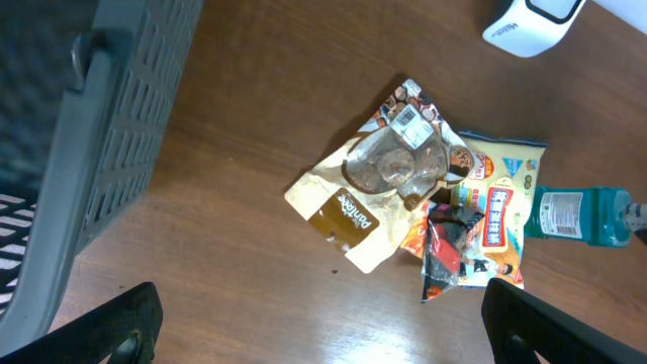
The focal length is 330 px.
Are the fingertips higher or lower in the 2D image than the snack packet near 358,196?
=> lower
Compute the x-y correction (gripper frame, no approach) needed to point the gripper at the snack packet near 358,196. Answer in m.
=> right by 0.042 meters; down by 0.128 meters
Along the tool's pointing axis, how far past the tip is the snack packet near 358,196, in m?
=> 0.297 meters
